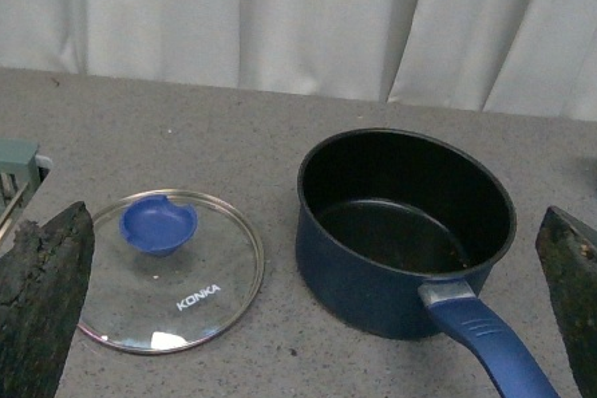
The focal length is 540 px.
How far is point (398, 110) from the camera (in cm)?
69.7
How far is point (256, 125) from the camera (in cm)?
64.6
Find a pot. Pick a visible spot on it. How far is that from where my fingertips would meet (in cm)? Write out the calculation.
Where the fingertips would meet: at (316, 221), depth ≈ 10.2 cm
Pot: at (406, 223), depth ≈ 51.1 cm
Ahead = object depth - fingertip depth = 51.1 - 10.2 = 40.9 cm
Right of the fingertips ≈ 12.8 cm
Down from the fingertips ≈ 7.6 cm
Total distance = √(ahead² + right² + down²) = √(40.9² + 12.8² + 7.6²) = 43.5 cm
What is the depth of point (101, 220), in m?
0.492
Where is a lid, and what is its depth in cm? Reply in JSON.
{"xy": [186, 264], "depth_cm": 45.9}
